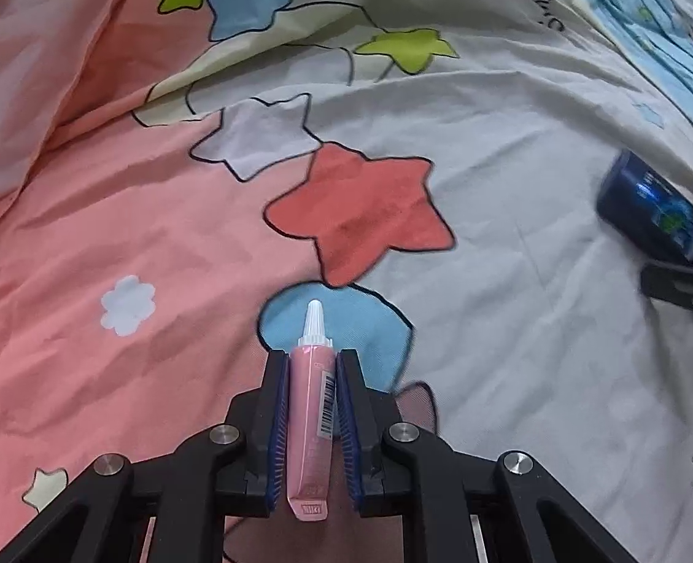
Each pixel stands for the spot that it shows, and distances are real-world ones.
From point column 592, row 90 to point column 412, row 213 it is 187 mm.
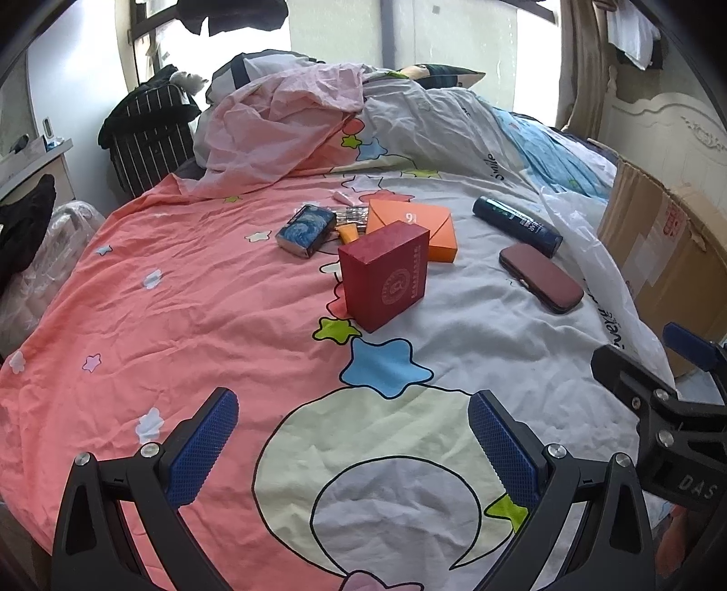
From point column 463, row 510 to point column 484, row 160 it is 577 mm.
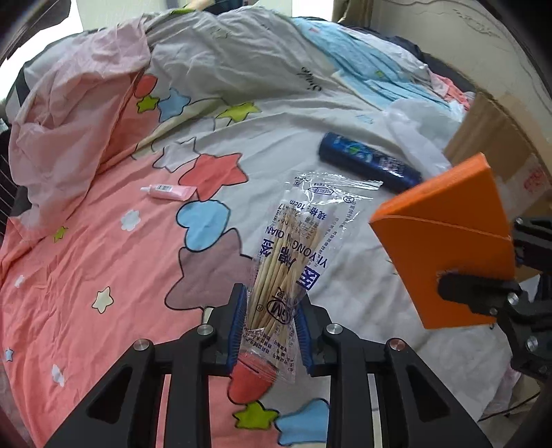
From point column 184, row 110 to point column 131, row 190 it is 151 mm.
